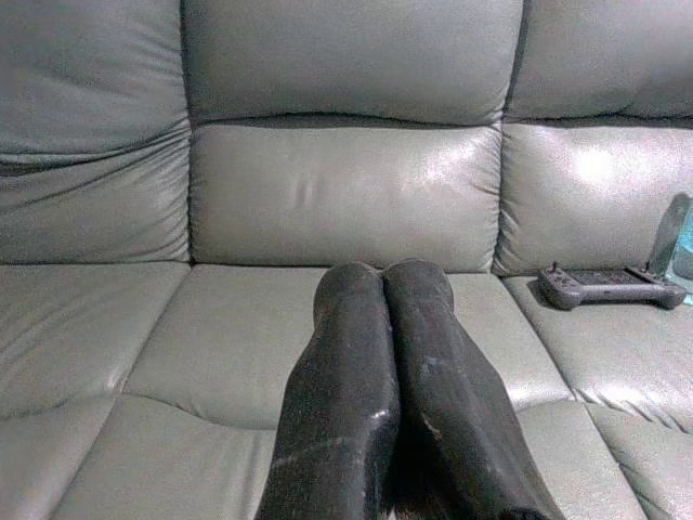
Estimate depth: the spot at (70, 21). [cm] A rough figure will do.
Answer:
about 63 cm
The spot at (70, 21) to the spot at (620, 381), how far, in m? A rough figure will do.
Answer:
about 0.91 m
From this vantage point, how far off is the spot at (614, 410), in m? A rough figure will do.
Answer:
about 0.53 m
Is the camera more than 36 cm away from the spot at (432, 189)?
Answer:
yep
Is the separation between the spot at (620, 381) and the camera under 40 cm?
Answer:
nope
